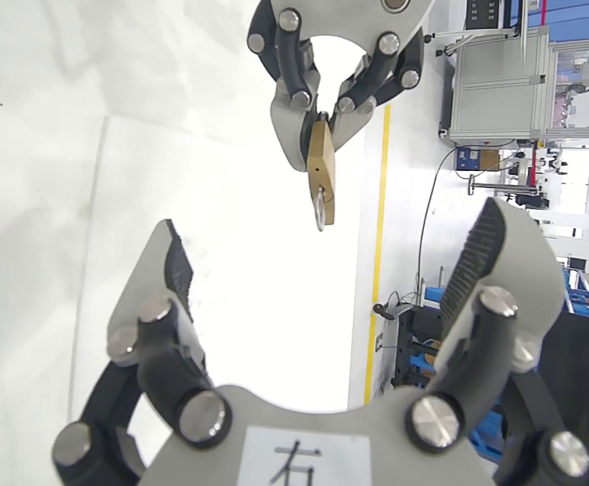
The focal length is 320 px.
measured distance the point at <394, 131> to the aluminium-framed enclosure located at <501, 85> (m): 1.43
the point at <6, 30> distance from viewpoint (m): 0.17
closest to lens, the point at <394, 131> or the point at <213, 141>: point at <213, 141>
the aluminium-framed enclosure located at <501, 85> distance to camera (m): 2.63
